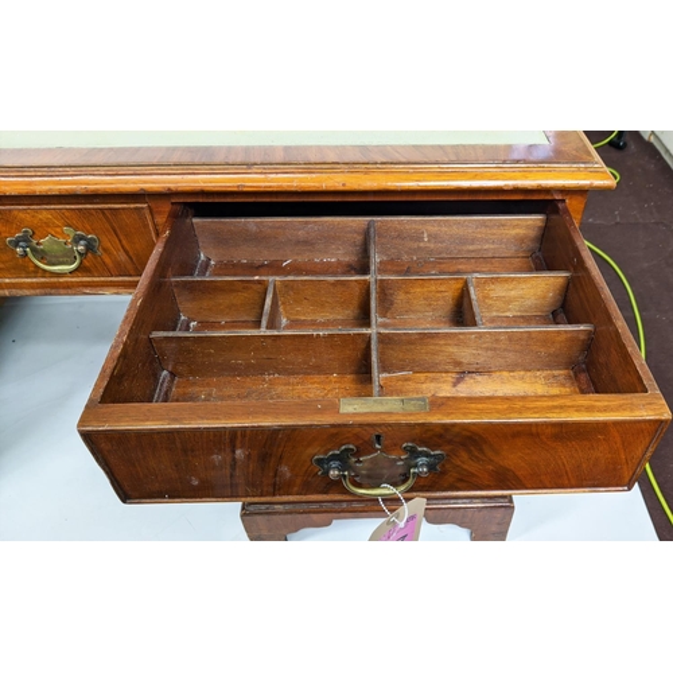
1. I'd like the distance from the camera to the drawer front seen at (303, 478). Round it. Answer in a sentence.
The drawer front seen at (303, 478) lies at roughly 56cm from the camera.
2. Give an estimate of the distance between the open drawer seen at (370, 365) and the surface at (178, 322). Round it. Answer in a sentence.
Measured point to point, the open drawer seen at (370, 365) and the surface at (178, 322) are 17cm apart.
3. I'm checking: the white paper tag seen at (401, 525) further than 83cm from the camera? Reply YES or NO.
NO
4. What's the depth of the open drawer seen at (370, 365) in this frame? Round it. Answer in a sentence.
The camera sees the open drawer seen at (370, 365) at a depth of 61cm.
